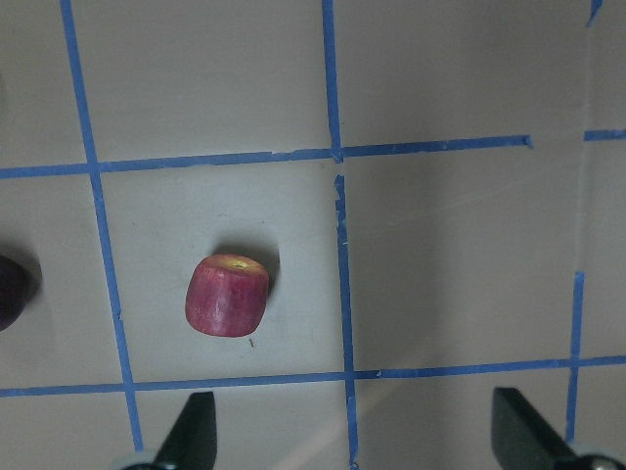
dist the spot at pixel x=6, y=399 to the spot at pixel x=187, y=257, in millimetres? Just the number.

267

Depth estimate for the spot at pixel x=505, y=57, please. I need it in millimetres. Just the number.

416

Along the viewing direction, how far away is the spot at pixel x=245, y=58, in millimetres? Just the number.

418

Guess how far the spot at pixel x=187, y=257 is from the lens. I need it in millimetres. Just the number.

461

